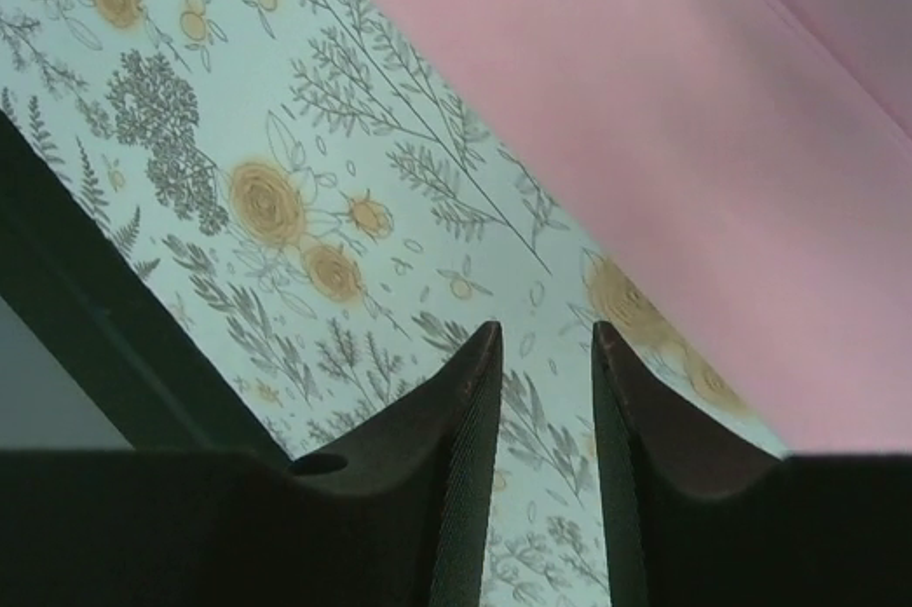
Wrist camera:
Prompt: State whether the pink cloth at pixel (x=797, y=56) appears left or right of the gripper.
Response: Right.

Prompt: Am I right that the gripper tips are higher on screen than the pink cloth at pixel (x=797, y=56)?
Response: No.

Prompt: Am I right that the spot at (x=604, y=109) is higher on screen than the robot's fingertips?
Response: Yes.

